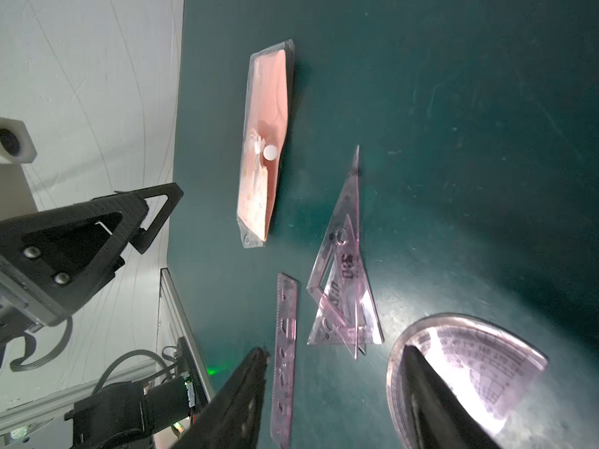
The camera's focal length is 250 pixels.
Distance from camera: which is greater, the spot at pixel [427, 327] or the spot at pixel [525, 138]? spot at pixel [427, 327]
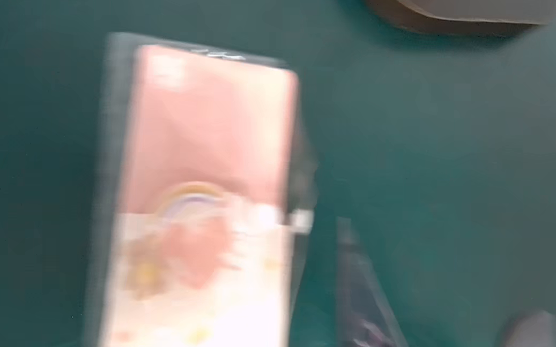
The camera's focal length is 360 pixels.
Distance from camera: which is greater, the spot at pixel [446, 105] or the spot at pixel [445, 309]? spot at pixel [446, 105]
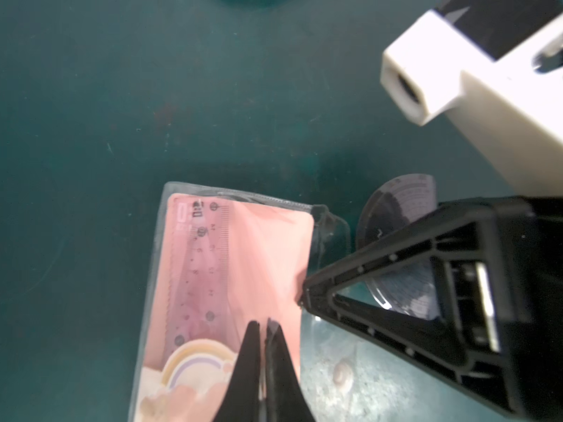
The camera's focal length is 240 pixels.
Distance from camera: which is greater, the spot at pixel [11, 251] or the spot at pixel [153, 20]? spot at pixel [153, 20]
